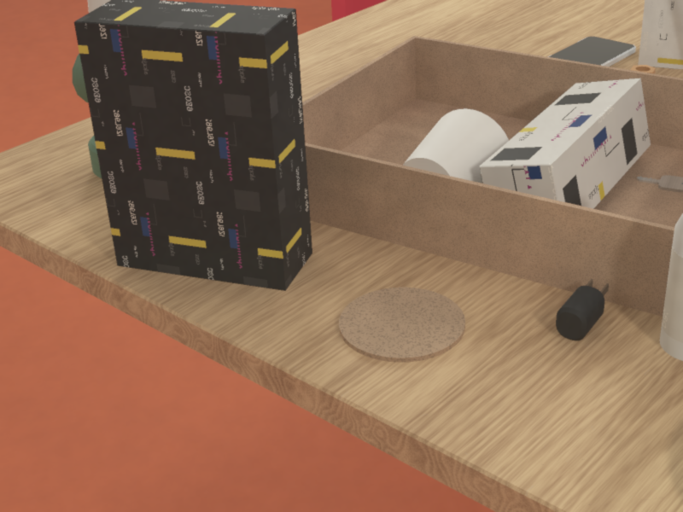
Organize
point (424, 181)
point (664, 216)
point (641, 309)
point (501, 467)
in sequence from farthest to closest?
1. point (664, 216)
2. point (424, 181)
3. point (641, 309)
4. point (501, 467)

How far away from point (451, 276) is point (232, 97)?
0.766ft

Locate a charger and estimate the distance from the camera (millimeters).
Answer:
[580,311], 759 millimeters

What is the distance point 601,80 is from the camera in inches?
41.59

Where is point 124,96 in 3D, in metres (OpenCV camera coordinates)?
(-0.168, -0.123, 0.808)

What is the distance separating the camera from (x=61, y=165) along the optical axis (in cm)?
108.4

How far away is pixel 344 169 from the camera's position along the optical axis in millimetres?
904

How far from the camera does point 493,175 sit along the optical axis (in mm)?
874

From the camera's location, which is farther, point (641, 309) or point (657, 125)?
point (657, 125)

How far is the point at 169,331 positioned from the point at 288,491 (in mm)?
1021

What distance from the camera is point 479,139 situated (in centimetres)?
91.5

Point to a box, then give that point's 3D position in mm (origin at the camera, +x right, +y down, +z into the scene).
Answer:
[575,144], at (197, -94, 877)

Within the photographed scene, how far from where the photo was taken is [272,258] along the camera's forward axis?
838 millimetres

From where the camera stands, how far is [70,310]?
2.343 m

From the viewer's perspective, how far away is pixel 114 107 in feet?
2.678

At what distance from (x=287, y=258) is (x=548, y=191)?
0.721 ft

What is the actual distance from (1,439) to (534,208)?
1.446m

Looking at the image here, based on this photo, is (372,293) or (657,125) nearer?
(372,293)

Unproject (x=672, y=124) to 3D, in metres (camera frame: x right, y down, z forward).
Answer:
(0.328, -0.131, 1.036)
